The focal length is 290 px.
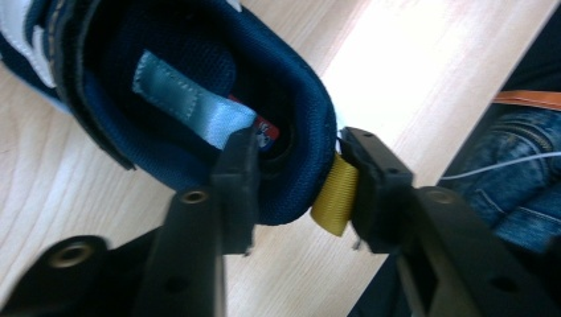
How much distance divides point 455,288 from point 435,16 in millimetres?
189

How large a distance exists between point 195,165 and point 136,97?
4.4 centimetres

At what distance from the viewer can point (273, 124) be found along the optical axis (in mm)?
141

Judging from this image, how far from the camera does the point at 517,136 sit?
0.861ft

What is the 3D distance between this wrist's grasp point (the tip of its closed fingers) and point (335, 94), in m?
0.09

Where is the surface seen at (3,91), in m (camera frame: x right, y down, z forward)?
(-0.162, -0.039, 0.167)

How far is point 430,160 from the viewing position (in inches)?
7.75

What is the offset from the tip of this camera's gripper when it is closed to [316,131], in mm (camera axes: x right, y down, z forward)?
(8, -5, -10)

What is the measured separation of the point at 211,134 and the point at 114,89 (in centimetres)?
5.0

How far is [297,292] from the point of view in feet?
0.65

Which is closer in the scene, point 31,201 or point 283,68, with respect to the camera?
point 283,68

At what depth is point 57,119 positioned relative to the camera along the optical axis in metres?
0.17

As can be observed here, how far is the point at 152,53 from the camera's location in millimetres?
127

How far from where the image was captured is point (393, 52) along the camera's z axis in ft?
0.61

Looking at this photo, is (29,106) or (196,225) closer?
(196,225)

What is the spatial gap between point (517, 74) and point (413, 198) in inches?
11.16

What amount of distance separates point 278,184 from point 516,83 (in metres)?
0.29

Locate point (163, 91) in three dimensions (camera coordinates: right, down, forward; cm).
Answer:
(-5.3, -3.0, 12.9)

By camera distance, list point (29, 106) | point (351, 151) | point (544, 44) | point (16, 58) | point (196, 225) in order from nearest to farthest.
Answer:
point (196, 225) → point (351, 151) → point (16, 58) → point (29, 106) → point (544, 44)

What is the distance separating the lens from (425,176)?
0.649ft

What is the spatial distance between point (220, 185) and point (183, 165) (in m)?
0.05

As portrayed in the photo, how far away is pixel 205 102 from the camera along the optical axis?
124 millimetres

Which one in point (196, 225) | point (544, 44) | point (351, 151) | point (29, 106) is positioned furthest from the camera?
point (544, 44)

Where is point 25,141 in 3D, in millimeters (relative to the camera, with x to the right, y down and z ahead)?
(-153, -10, 171)

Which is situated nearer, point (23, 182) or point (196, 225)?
point (196, 225)

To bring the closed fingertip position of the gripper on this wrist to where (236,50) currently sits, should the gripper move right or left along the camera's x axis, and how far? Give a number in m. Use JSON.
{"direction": "left", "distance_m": 0.024}

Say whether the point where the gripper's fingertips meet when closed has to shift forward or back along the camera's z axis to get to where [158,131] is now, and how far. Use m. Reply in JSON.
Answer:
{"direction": "forward", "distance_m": 0.026}
